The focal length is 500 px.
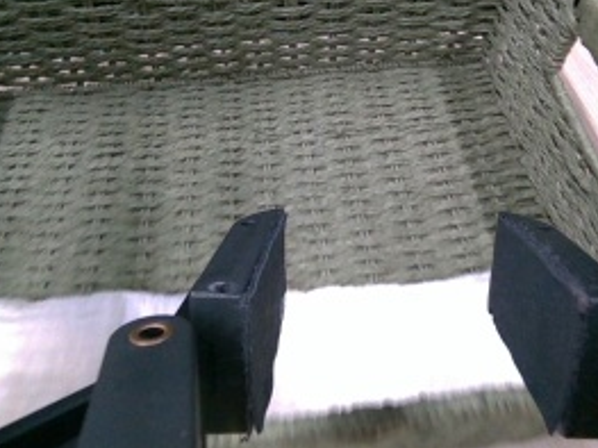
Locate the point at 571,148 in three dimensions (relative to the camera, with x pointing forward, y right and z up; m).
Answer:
(0.252, 0.146, 0.040)

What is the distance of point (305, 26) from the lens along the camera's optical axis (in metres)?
0.324

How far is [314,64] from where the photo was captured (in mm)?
355

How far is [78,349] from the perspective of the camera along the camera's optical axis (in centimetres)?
23.9

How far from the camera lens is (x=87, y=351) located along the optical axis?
23.9 centimetres

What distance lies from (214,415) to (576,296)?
0.056m

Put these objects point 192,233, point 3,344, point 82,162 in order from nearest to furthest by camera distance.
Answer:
point 3,344
point 192,233
point 82,162

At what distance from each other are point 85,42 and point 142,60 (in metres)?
0.035

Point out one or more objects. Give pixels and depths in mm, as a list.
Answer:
- basket floor [314,167]: 316 mm
- cloth [5,353]: 237 mm

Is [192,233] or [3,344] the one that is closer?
[3,344]

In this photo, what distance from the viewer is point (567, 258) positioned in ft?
0.257

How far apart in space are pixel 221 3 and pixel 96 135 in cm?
11.8

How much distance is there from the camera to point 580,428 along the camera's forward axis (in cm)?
7.3

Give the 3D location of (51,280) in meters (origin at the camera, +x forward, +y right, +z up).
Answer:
(0.279, -0.133, -0.030)

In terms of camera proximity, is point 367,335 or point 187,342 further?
point 367,335

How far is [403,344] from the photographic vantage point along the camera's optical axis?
248 millimetres

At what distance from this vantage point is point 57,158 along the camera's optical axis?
32.3 centimetres

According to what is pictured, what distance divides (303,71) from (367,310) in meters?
0.187
